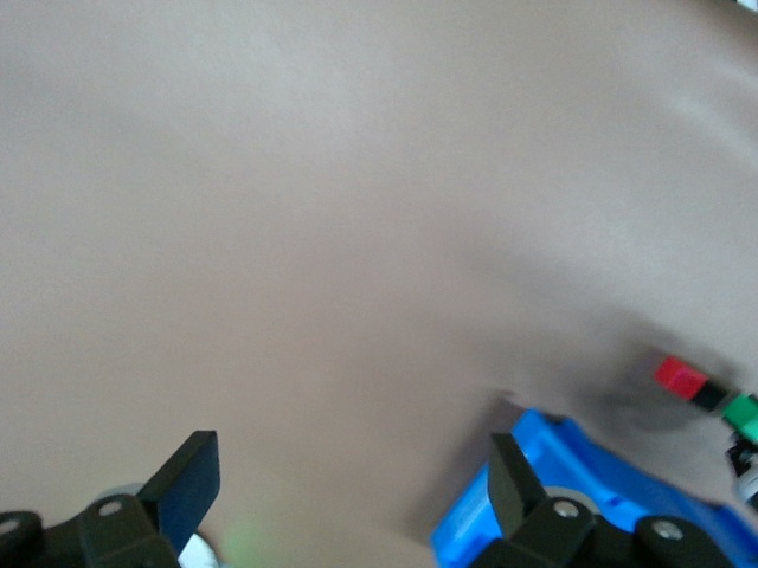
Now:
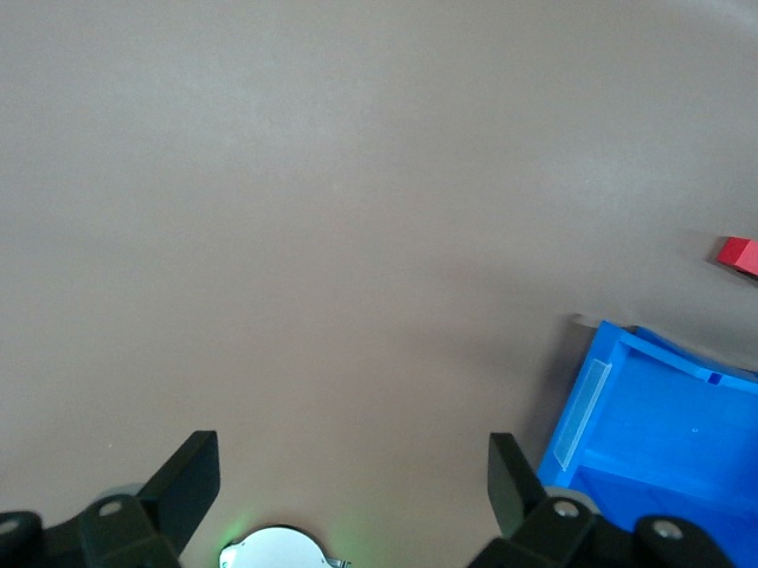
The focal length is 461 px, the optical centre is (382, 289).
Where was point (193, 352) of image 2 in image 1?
[122, 338]
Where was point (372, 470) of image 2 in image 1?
[277, 489]
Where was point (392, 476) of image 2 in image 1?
[295, 499]
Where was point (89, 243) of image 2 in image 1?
[33, 206]
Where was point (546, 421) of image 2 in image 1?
[455, 484]
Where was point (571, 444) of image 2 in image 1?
[469, 517]
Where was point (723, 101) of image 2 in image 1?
[702, 222]
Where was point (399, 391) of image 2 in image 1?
[319, 422]
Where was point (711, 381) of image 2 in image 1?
[607, 504]
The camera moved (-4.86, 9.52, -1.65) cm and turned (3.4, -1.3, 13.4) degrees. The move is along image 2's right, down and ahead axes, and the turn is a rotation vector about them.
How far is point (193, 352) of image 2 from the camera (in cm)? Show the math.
In image 1: (122, 338)
Lens distortion: small
Without the rotation = (122, 338) rotated by (-3.4, 1.3, -13.4) degrees = (154, 423)
Parallax in y = 423 − 352 = 71 px
Pixels from centre = 423 − 289 = 134 px
Depth = (focal length × move down − pixels from centre × move ahead) / parallax = (461 × 9.52 − 134 × (-1.65)) / 71 = (4388.72 − (-221.1)) / 71 = 4609.82 / 71 = 64.9 cm
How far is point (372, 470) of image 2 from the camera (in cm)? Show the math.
In image 1: (277, 489)
Lens distortion: small
Without the rotation = (277, 489) rotated by (-3.4, 1.3, -13.4) degrees = (339, 540)
Parallax in y = 540 − 470 = 70 px
Pixels from centre = 540 − 289 = 251 px
Depth = (focal length × move down − pixels from centre × move ahead) / parallax = (461 × 9.52 − 251 × (-1.65)) / 70 = (4388.72 − (-414.15)) / 70 = 4802.87 / 70 = 68.6 cm
